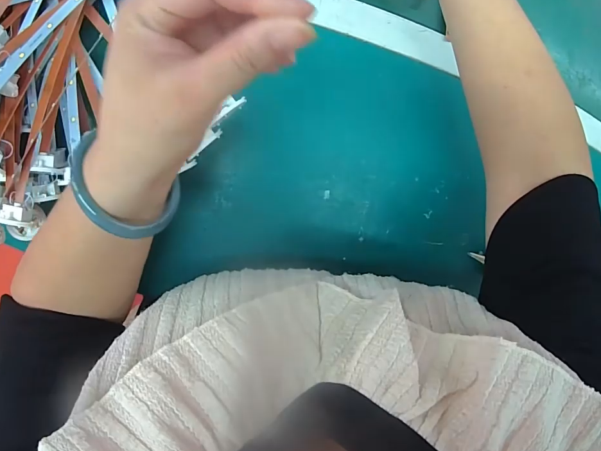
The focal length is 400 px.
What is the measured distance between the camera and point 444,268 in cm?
40.3

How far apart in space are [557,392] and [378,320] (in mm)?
110

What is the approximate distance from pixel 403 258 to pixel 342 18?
24.7 centimetres

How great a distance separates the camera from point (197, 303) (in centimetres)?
25.4

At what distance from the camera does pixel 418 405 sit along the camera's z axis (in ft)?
0.591

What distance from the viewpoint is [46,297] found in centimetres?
25.0

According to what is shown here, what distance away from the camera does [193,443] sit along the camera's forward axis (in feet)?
0.538

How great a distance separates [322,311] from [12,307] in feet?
0.774

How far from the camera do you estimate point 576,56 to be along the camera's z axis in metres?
0.390

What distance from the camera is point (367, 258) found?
0.392 meters

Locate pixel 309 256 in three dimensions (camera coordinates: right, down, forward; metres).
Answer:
(0.009, 0.030, 0.383)

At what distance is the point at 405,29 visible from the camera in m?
0.355

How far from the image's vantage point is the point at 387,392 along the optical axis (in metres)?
0.186

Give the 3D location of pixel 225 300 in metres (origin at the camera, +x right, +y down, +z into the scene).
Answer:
(-0.048, 0.050, 0.255)

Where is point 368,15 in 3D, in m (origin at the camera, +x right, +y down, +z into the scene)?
(0.071, -0.204, 0.345)

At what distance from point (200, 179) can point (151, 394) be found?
225 mm
